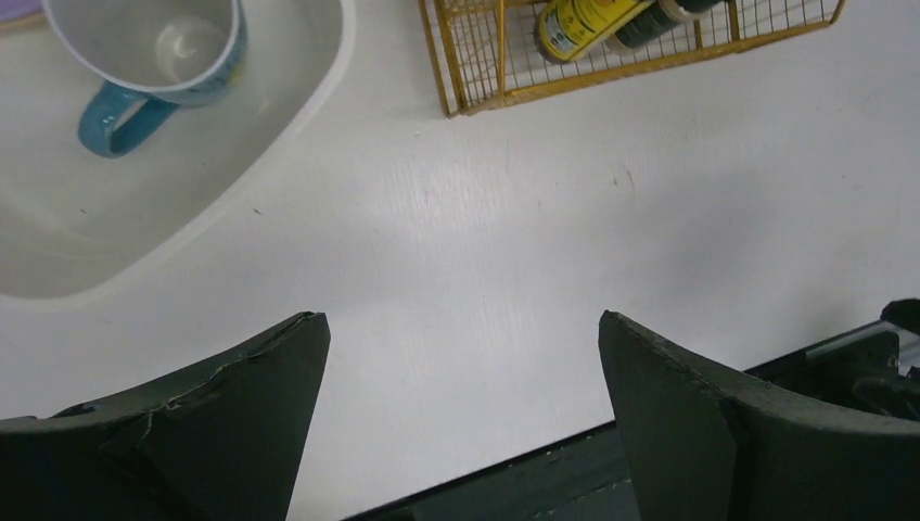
For the fingertips to be even with the mug at pixel (161, 46), the arm must advance 231 mm.
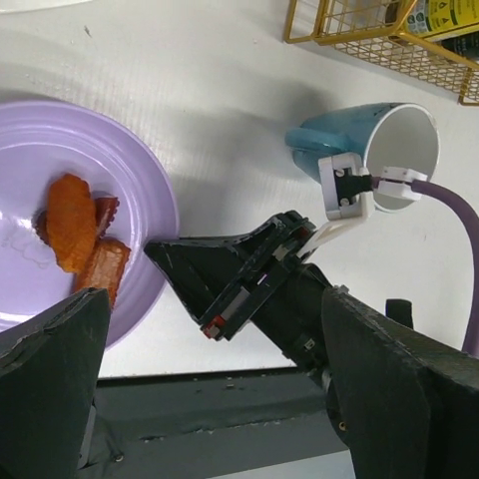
For the fingertips to be even with the mug at pixel (325, 135), the arm must advance 199 mm.
